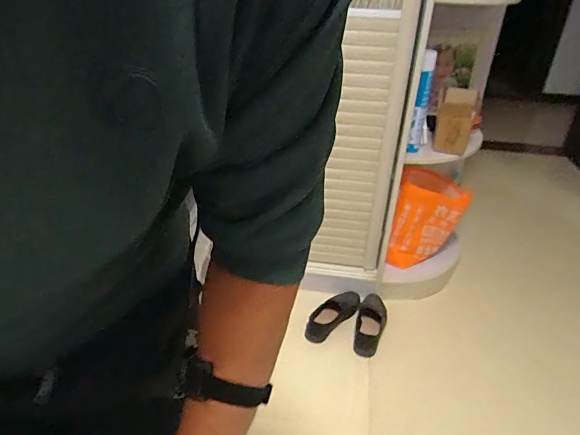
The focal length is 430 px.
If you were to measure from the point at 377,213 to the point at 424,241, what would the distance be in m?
0.286

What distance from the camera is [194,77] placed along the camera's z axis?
21.1 cm

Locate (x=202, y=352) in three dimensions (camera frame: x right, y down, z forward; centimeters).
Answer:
(-8.5, 13.1, 41.6)

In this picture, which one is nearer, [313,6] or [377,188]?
[313,6]

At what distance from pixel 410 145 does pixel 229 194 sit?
1341mm

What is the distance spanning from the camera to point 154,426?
0.531m

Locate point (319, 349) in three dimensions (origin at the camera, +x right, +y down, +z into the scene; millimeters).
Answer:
(105, 465, 1514)

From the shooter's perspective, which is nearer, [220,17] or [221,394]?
[220,17]

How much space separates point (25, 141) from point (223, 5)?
0.145 m

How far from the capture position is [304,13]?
0.230 m

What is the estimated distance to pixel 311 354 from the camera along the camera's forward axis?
1.502 metres

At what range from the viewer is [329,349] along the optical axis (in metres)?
1.499

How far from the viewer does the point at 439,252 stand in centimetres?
182.9

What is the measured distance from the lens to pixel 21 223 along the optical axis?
0.260m

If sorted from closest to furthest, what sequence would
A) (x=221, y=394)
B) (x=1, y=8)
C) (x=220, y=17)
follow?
1. (x=220, y=17)
2. (x=1, y=8)
3. (x=221, y=394)

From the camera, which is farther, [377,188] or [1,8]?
[377,188]

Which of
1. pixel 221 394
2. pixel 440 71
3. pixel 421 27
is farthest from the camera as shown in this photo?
pixel 440 71

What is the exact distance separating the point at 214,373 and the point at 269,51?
11.75 inches

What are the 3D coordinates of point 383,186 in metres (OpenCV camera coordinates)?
(0.332, -0.110, 1.526)

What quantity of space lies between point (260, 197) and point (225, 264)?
10.1cm

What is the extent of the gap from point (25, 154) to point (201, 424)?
11.23 inches

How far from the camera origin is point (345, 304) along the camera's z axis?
5.266ft

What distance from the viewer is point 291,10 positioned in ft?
0.736
